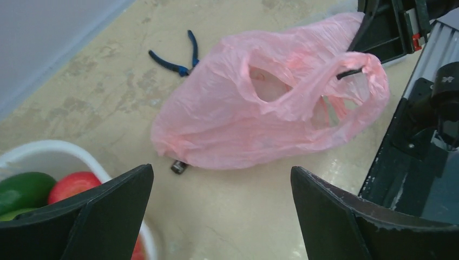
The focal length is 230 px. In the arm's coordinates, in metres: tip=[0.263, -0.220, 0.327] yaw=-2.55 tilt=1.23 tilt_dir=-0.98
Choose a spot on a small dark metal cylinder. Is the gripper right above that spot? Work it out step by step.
Small dark metal cylinder: pixel (178, 167)
Where the gripper would land: (226, 207)
Gap right in the image ≈ -0.090 m
Gap up in the image ≈ 0.072 m
Image right, in the arm's axes = (cos(yaw), sin(yaw)) = (cos(-2.55), sin(-2.55)) = (-0.830, -0.558)
Image up, in the arm's axes = (-sin(yaw), cos(yaw)) = (0.558, -0.830)
Move = gap right × image right + gap up × image up = -0.090 × (-0.830, -0.558) + 0.072 × (0.558, -0.830) = (0.115, -0.010) m
Goal = tip + move = (0.263, -0.220) + (0.115, -0.010) = (0.378, -0.230) m
Distance to move = √(0.115² + (-0.010)²) = 0.115 m
Lined up (within 0.02 m)? 0.115 ≥ 0.02, so no
